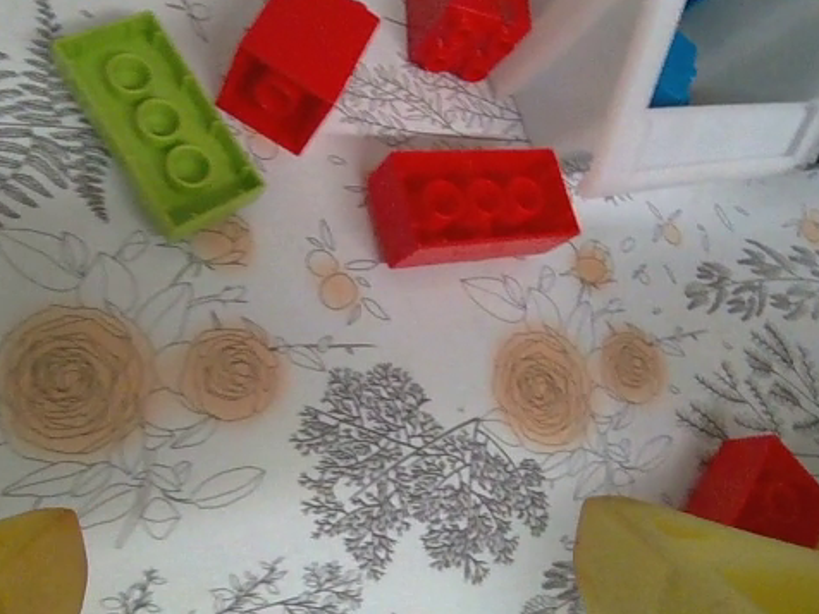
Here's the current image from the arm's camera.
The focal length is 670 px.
If I crop the image to keep only what lies left of the gripper, will the lime green lego at x=133, y=85 still be in the crop?
yes
Would you agree or disagree with calling it a mistake to say the lime green lego at x=133, y=85 is right of the gripper from the camera's view?
agree
